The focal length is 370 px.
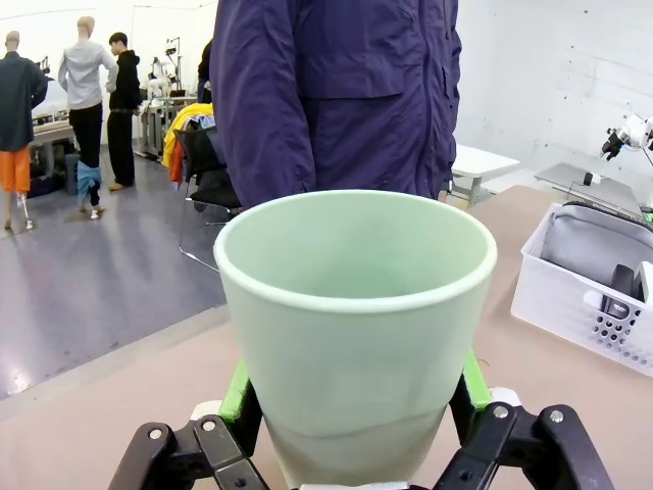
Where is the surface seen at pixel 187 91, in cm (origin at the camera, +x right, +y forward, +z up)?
(-180.0, 424.8, 205.8)

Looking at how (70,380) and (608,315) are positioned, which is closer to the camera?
(608,315)

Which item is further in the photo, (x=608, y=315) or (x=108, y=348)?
(x=108, y=348)

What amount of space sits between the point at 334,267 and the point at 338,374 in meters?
0.067

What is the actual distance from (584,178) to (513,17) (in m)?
1.829

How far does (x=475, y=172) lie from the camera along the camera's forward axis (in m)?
1.144

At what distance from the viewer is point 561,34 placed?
2.272 metres

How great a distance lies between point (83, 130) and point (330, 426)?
122.02 inches

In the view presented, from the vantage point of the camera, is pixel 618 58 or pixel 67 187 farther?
pixel 67 187

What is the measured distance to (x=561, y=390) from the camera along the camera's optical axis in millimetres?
262

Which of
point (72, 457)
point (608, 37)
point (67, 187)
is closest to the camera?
point (72, 457)

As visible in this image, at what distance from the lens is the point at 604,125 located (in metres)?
2.284

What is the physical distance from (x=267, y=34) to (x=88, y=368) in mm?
1417

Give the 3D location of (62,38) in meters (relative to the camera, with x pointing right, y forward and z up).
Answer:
(-2.944, 2.858, 2.369)

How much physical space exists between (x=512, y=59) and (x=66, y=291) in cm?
375.6

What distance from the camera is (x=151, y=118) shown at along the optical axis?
4.015 metres

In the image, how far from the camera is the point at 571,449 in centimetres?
7.1

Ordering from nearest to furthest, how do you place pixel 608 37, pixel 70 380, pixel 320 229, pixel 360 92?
pixel 320 229
pixel 360 92
pixel 70 380
pixel 608 37

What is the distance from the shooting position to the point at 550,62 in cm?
245.3

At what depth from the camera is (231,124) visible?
433mm

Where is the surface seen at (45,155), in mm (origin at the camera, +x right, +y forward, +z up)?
(-2739, 2778, 925)

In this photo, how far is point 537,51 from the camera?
2.495 m

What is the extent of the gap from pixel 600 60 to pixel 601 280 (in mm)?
2963
